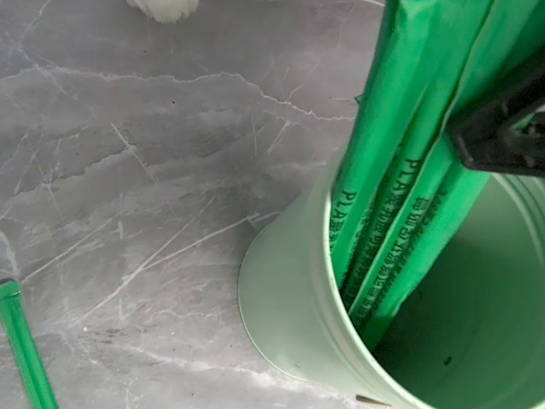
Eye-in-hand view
What is the depth value of pixel (x=302, y=43)?
(A) 1.997 meters
(B) 0.626 meters
(C) 0.350 meters
(D) 1.118 meters
-> C
Farther one, pixel (x=29, y=120) or pixel (x=542, y=193)?
(A) pixel (x=542, y=193)
(B) pixel (x=29, y=120)
-> B
Find the depth of pixel (x=209, y=262).
(A) 0.288 meters
(B) 0.164 meters
-> A
Say whether pixel (x=534, y=203) sits closer to the lens than pixel (x=174, y=127) does.
(A) Yes
(B) No
-> A
How far back from the lens is pixel (x=220, y=299)?
(A) 0.461 meters
(B) 0.283 meters
(C) 0.752 meters
-> B
